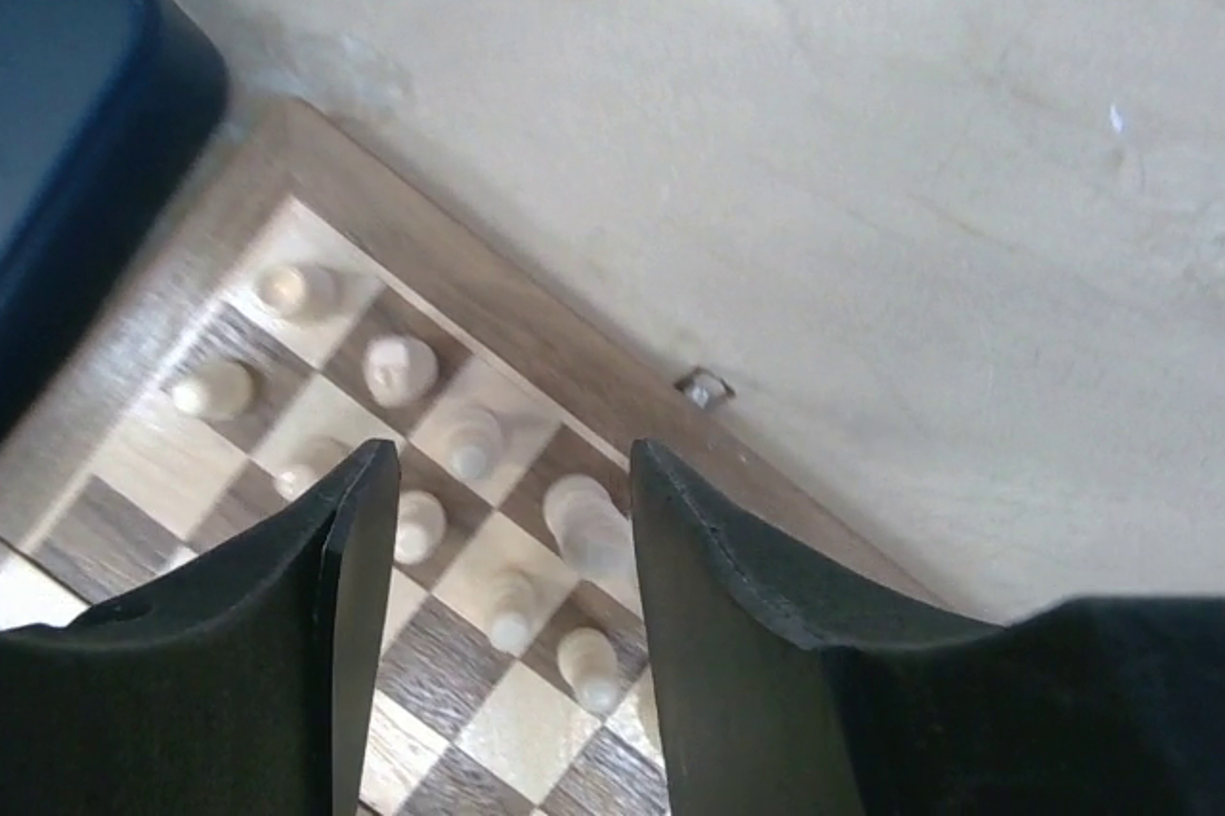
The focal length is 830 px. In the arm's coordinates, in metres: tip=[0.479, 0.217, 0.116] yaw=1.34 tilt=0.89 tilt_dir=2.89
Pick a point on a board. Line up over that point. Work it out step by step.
Board: pixel (121, 482)
Spot straight below the gripper: (510, 425)
Offset right in the picture ≈ -0.104 m
Offset up in the picture ≈ -0.015 m
Picture right, in the arm's axes = (cos(yaw), sin(yaw)) = (cos(1.34), sin(1.34)) = (0.229, 0.973)
Picture up, in the arm's axes = (-sin(yaw), cos(yaw)) = (-0.973, 0.229)
Move = offset right · picture right + offset up · picture up = -0.104 · (0.229, 0.973) + (-0.015) · (-0.973, 0.229) = (-0.009, -0.105) m
New position = tip + move = (0.479, 0.217) + (-0.009, -0.105) = (0.470, 0.112) m
Length of the move = √((-0.009)² + (-0.105)²) = 0.105 m
Lined up already (within 0.02 m)? 0.105 ≥ 0.02, so no
